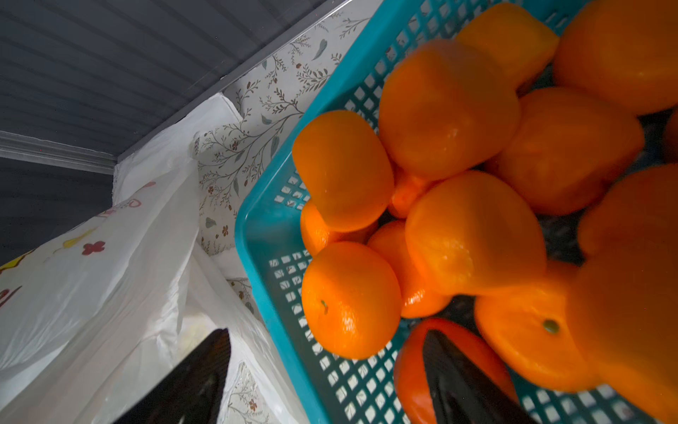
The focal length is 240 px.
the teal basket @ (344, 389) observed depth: 17.6 cm
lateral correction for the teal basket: right
